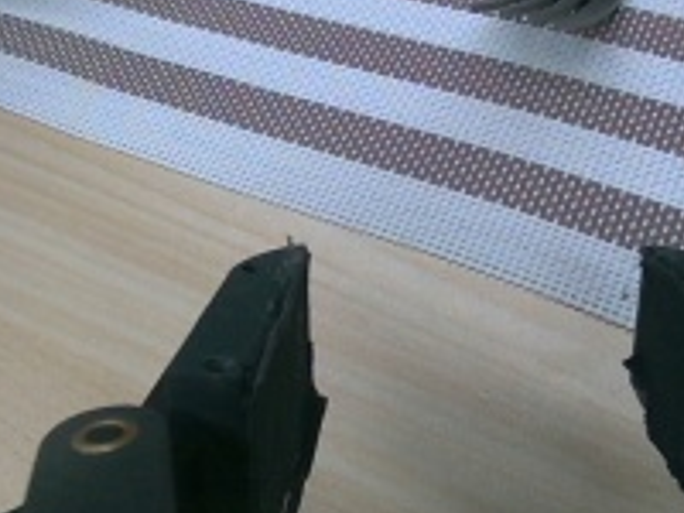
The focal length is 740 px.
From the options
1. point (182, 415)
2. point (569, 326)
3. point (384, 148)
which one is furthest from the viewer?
point (384, 148)

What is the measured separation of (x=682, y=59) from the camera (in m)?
0.15

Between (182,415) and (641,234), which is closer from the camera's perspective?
(182,415)

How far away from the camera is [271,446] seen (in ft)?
0.25

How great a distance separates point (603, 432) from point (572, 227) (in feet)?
0.13

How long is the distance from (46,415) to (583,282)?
0.338ft

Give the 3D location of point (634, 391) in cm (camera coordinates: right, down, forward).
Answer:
(4.8, 2.2, 11.9)

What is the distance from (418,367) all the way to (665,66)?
0.08m

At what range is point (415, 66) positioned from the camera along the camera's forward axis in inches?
6.40

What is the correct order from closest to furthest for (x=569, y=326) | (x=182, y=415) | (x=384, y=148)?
(x=182, y=415) → (x=569, y=326) → (x=384, y=148)

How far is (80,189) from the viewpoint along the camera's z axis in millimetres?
168

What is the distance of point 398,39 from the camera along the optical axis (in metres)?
0.17

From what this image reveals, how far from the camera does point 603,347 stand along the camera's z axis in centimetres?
12.6

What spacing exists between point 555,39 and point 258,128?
0.07 metres

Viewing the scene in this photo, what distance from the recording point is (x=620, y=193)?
0.452ft

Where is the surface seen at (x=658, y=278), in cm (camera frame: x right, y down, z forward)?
(4.0, 0.3, 9.0)

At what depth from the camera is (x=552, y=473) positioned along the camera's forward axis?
11.9 centimetres

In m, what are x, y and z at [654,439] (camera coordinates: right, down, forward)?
(0.043, 0.025, 0.099)

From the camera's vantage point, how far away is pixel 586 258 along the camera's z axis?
133 mm

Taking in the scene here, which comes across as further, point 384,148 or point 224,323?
point 384,148

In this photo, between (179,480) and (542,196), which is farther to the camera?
(542,196)

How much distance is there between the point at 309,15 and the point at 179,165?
0.05 metres

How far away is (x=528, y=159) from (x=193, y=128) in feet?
0.24
